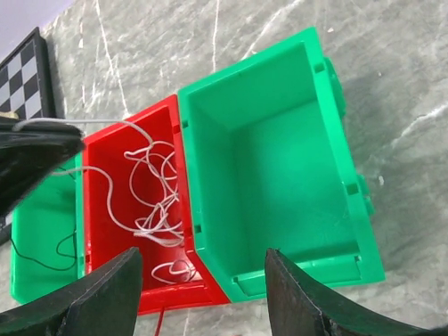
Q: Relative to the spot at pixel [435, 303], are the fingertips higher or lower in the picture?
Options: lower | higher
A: higher
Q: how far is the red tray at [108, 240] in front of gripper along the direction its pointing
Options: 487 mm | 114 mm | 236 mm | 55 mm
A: 114 mm
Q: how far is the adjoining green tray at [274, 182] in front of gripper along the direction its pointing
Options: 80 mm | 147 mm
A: 147 mm
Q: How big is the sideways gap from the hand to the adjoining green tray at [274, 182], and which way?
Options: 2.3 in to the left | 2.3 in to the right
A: 2.3 in to the right
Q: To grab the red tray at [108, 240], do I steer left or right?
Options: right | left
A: left
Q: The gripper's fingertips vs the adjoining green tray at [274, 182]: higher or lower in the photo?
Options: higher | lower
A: lower
